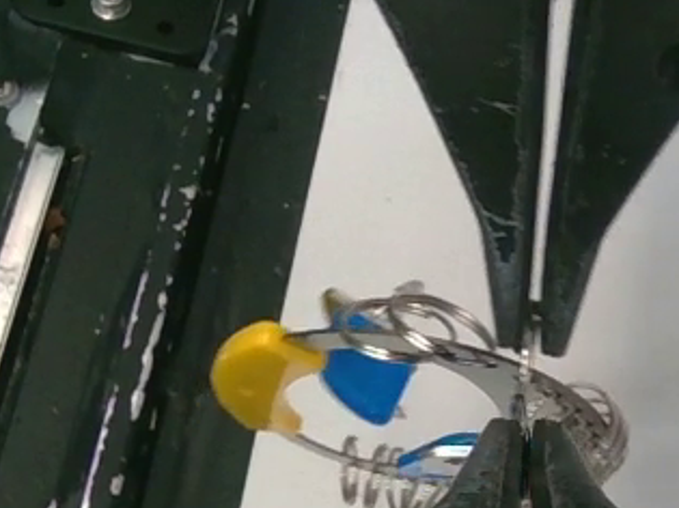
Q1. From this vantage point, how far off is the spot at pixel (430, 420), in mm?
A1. 353 mm

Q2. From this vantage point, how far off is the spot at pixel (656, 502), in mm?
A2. 347 mm

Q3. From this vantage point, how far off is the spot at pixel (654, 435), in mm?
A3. 356 mm

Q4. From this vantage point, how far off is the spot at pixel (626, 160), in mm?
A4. 121 mm

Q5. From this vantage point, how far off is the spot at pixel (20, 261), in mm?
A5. 360 mm

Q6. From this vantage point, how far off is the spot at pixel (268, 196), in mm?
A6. 386 mm

